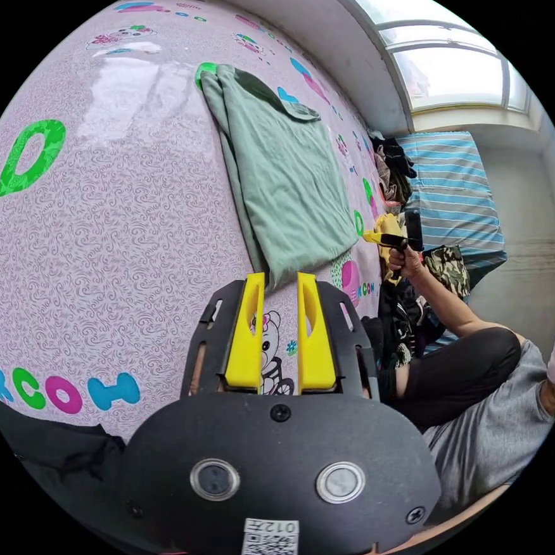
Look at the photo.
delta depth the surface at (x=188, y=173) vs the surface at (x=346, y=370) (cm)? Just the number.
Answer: 9.0
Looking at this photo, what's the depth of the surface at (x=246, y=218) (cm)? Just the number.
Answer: 19.9
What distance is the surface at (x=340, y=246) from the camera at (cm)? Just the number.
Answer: 35.0
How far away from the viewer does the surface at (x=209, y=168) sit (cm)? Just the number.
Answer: 17.0
